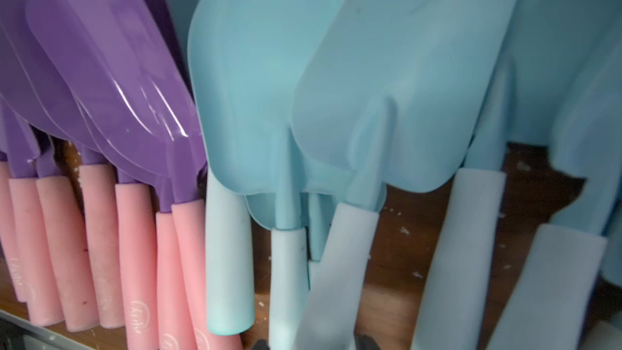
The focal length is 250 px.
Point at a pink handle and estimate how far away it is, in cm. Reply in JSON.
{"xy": [66, 247], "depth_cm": 19.0}
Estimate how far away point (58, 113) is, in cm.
14.6
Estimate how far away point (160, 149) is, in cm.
14.7
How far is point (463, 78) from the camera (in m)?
0.09
